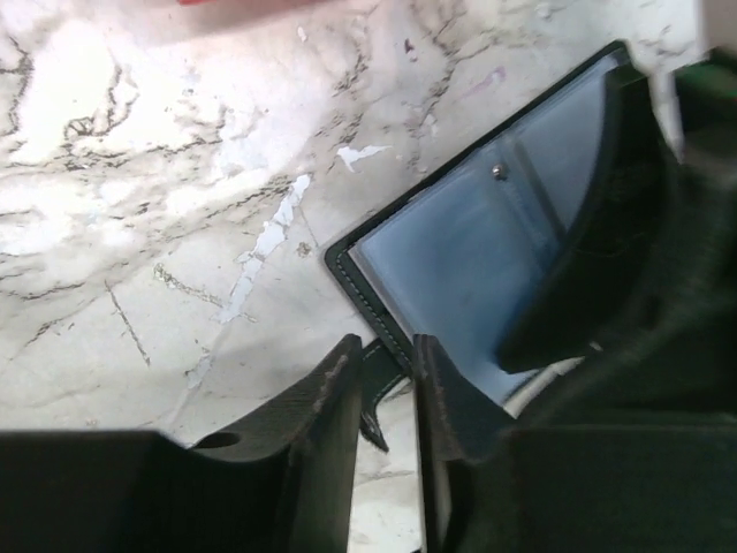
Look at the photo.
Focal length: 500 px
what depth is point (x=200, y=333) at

18.3 cm

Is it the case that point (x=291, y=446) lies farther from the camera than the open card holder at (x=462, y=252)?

No

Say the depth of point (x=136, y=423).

18.3 cm

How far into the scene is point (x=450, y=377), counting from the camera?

10.4 cm

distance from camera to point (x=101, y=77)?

16.3 cm

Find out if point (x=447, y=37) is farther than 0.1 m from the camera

Yes

